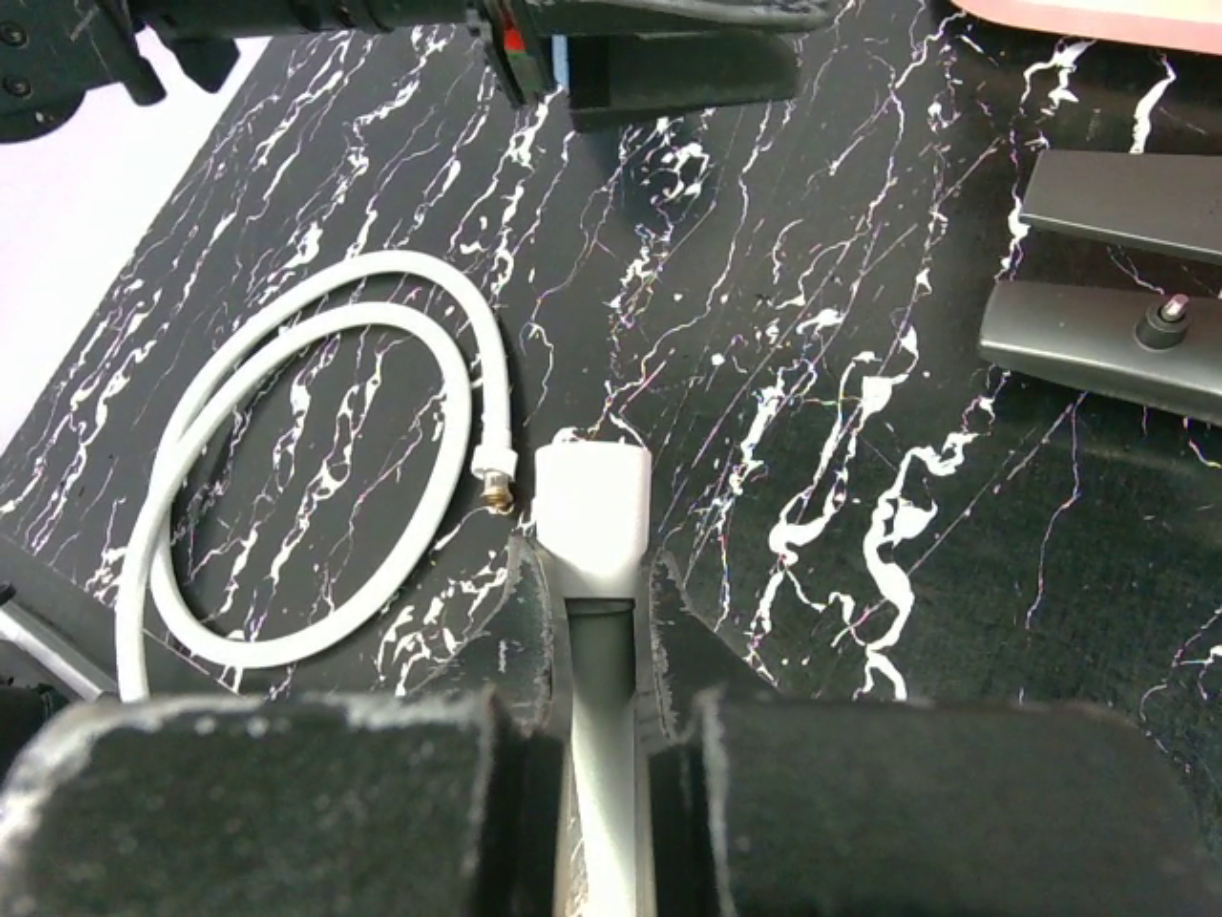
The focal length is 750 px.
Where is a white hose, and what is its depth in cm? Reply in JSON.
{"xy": [210, 400], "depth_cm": 52.2}
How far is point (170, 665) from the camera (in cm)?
45.1
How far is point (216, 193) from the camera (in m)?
0.657
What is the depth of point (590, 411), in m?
0.396
